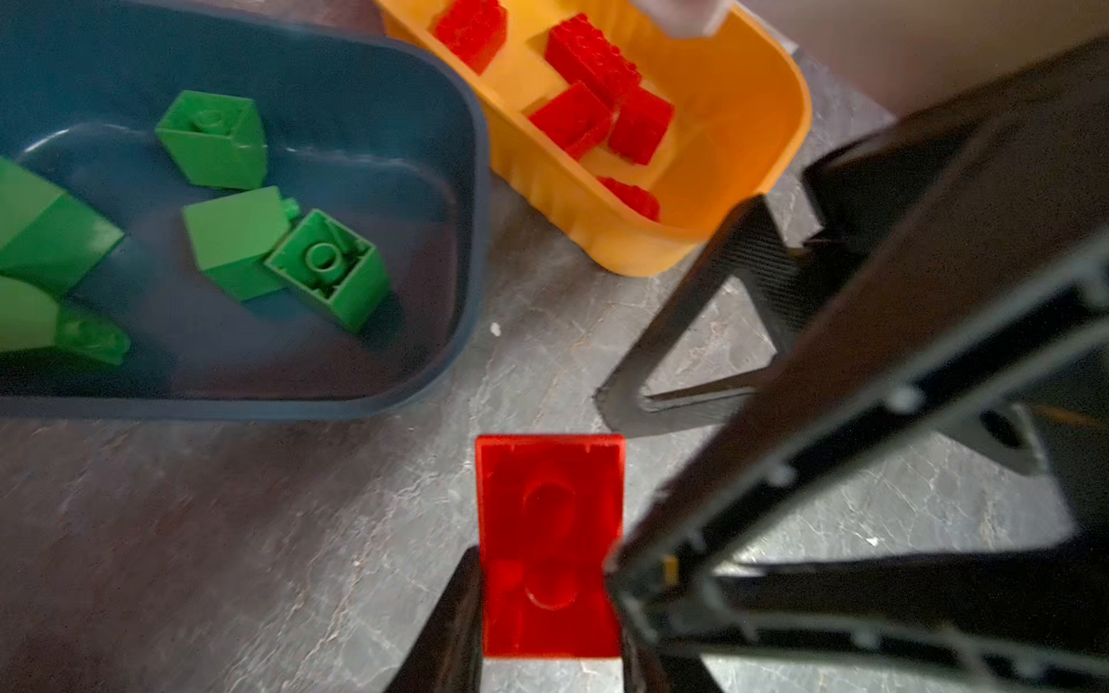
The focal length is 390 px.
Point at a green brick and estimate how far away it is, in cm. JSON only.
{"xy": [237, 227], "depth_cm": 17.5}
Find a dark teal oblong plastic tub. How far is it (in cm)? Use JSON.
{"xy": [371, 116], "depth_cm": 20.8}
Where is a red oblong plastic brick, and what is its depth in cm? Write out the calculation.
Pixel: (549, 480)
Edges: (550, 435), (550, 657)
Size in pixels = 657 - 435 = 222 px
Actual size ~ 4.6 cm
Distance = focal length * actual size / size in pixels = 390 * 4.6 / 222 = 8.1 cm
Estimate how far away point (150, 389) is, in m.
0.179
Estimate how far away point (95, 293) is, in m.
0.186
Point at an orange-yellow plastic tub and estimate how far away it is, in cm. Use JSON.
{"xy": [729, 78], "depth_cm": 25.6}
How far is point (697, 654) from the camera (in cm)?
6.3
